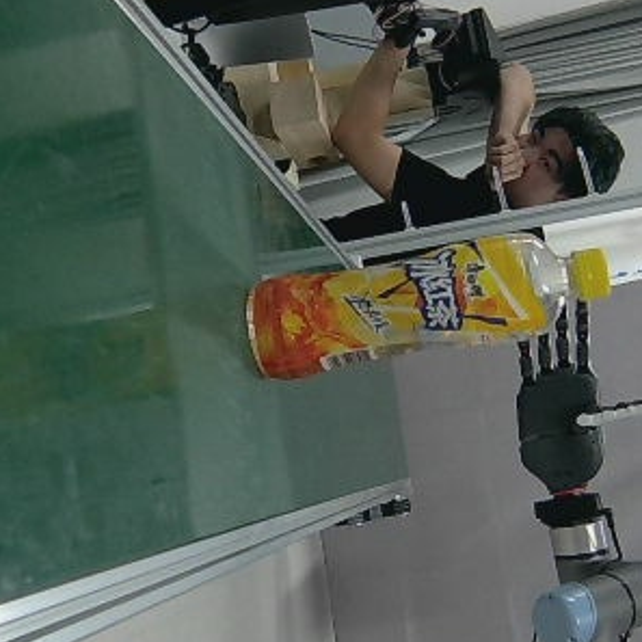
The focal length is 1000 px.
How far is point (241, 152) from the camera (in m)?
0.680
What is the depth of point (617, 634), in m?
1.175
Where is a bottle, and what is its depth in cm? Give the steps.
Location: (485, 290)
Endpoints: (420, 255), (435, 343)
Apparent span = √((435 - 420)² + (343 - 255)²) = 89 px
Physical span ≈ 5.8 cm
Depth = focal length × physical span / apparent span = 1000 × 5.8 / 89 = 65.2 cm
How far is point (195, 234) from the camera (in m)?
0.533
